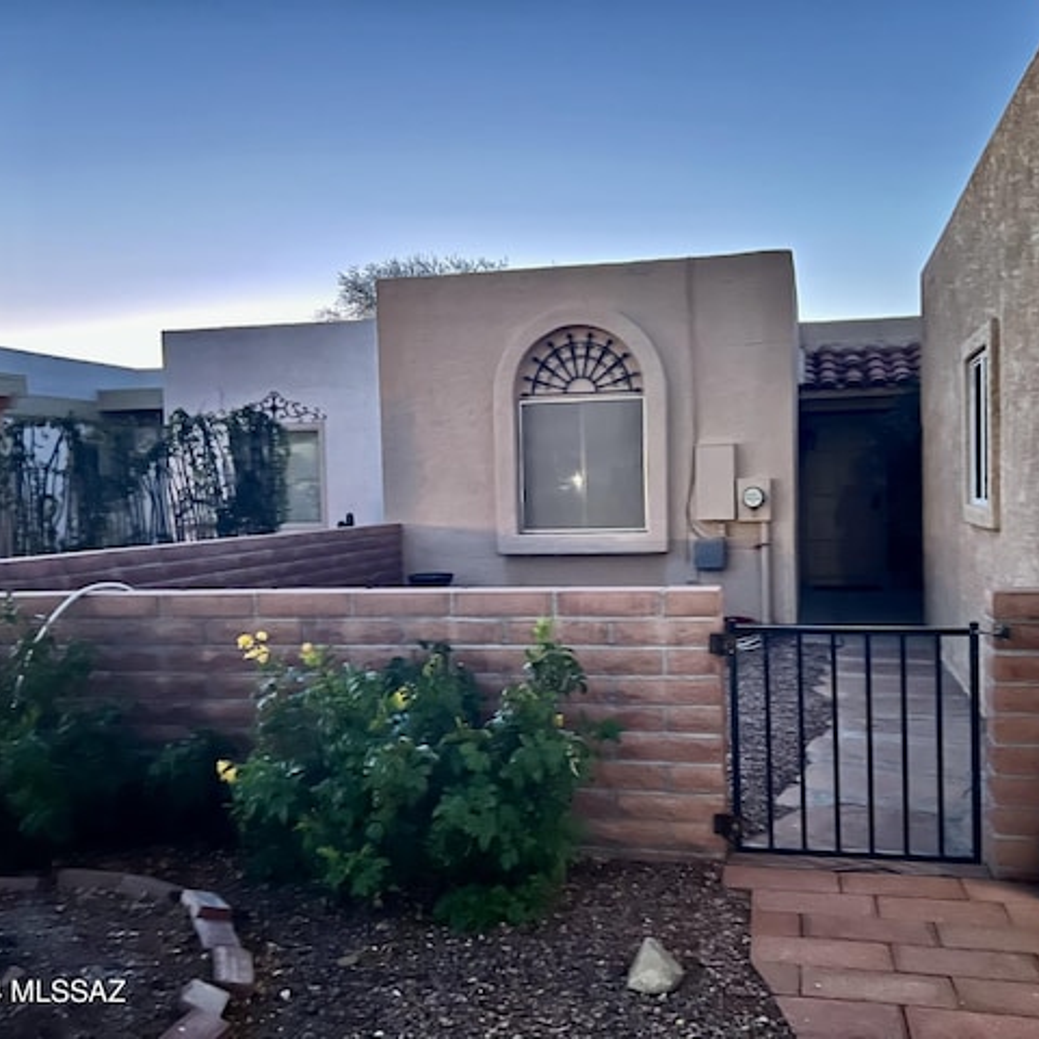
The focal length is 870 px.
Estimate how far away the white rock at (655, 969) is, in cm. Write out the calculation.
Endpoints: (658, 940), (635, 992)
True span ≈ 17.9 cm
Span in pixels = √((658 - 635)² + (992 - 940)²) = 57 px
Depth = focal length · true span / span in pixels = 870 · 17.9 / 57 = 273.2 cm
